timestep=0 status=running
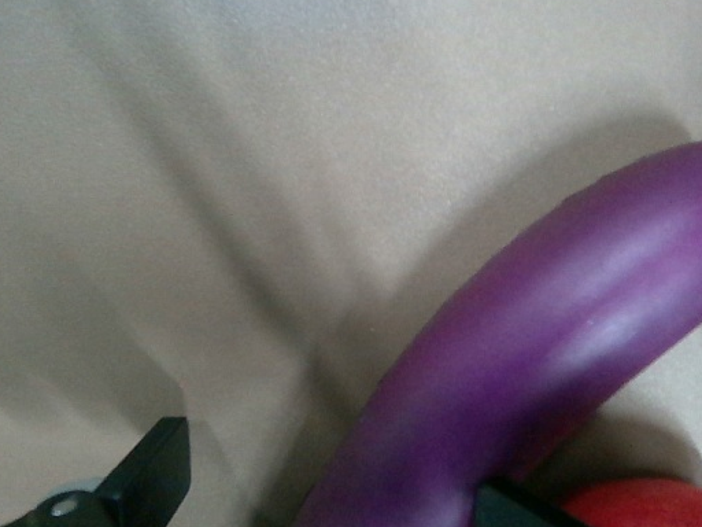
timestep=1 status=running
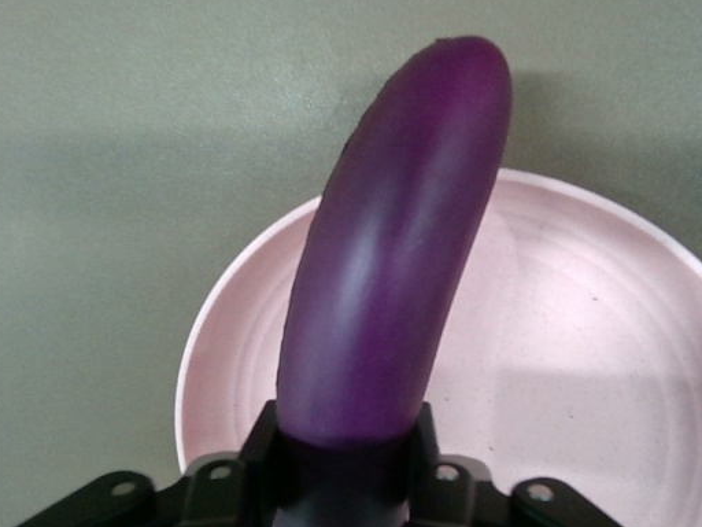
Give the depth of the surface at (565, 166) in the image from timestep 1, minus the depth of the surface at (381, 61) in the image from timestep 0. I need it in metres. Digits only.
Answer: 0.041
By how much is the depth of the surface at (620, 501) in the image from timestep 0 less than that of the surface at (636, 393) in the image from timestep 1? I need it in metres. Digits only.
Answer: 0.039
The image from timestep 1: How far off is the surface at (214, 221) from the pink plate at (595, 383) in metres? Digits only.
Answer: 0.148
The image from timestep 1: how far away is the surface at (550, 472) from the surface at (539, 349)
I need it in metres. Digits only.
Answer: 0.046
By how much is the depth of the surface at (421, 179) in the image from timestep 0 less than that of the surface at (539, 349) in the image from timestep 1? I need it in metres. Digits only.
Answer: 0.042
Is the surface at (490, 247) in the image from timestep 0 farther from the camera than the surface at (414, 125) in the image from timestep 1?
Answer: Yep
